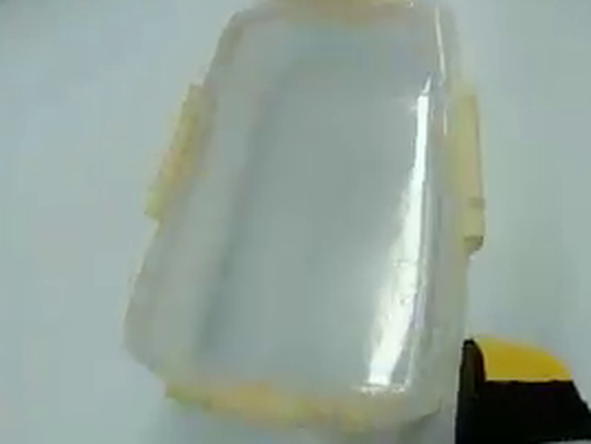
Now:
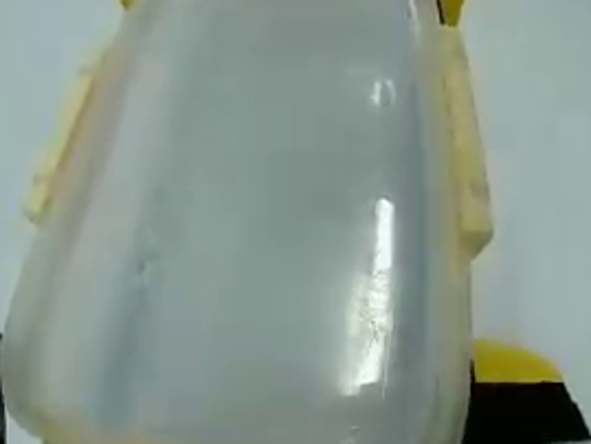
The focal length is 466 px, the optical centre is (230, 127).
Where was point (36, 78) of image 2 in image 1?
out of view
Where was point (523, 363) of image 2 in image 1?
on the gripper
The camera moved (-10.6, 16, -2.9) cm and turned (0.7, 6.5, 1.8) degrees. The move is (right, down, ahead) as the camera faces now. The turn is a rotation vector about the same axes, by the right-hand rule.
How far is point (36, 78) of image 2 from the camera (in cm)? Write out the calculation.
Match in image 1: out of view, so can't triangulate
Depth by eye ≈ 28.1 cm
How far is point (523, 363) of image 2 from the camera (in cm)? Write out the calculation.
Match in image 1: it moves with the camera, so can't triangulate
Depth by eye ≈ 7.9 cm
